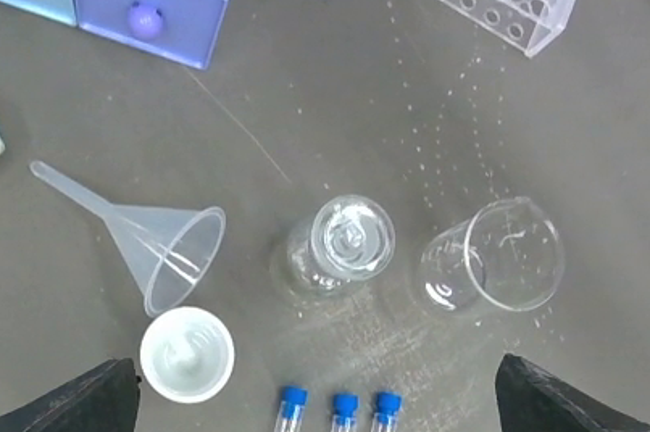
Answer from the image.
Operator: To place the funnel at the small round dish at (x=186, y=353), would a person move it down or up in the picture?
Robot: down
Operator: Is the small round dish at (x=186, y=353) narrow enough to fit in a gripper that opens to 8 cm? (Y/N)
Robot: Y
Operator: If the camera stays put, does the small round dish at (x=186, y=353) need to go right or left to end up horizontally centred?
Robot: right
Operator: To get the funnel to the horizontal middle of the wrist-camera image, which way does it need to be moved sideways?
Robot: right
